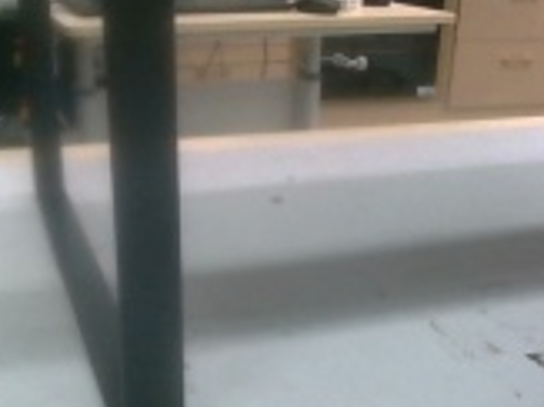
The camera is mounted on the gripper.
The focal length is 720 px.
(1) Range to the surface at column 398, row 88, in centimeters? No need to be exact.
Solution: around 282 cm
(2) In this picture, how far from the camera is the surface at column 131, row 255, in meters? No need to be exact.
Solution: around 0.16 m
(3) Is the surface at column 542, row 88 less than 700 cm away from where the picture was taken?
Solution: yes
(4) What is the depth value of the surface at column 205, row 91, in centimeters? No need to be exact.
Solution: around 171 cm
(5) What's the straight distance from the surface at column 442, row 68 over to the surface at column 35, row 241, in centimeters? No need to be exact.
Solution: around 268 cm
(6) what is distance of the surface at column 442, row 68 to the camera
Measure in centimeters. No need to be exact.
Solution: around 282 cm
